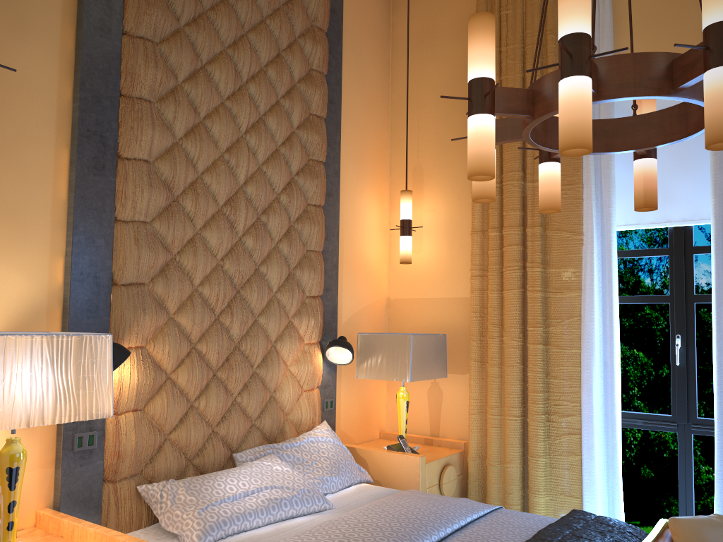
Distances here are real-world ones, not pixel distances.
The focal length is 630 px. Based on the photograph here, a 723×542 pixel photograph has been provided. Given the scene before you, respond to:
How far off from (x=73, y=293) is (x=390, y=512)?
171 cm

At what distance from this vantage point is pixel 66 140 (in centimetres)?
273

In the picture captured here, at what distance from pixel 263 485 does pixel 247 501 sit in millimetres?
160

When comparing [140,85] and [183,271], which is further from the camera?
[183,271]

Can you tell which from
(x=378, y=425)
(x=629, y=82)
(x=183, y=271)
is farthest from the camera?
(x=378, y=425)

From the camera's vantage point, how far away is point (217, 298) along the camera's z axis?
10.8 ft

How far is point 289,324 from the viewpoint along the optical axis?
12.4 ft

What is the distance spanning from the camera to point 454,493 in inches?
163

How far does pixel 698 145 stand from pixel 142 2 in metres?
3.28

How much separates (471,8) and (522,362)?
259cm

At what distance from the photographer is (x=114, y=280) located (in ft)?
9.35

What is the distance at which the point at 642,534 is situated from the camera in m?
2.80

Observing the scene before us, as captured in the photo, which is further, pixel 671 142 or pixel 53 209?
pixel 53 209

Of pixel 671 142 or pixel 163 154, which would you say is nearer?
pixel 671 142

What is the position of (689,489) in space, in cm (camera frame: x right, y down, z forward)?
(199, 125, 380)

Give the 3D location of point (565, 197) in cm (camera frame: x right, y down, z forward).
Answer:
(128, -55, 393)

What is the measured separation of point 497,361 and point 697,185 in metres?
1.64

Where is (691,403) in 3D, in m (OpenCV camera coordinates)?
(2.01, 0.73, 3.82)

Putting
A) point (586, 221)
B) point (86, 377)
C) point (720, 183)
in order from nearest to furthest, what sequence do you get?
point (86, 377) < point (720, 183) < point (586, 221)

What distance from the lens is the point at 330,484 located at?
343 centimetres

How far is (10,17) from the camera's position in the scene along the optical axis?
8.35 ft

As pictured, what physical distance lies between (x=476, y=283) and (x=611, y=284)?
2.77 ft

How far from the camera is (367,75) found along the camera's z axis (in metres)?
4.68
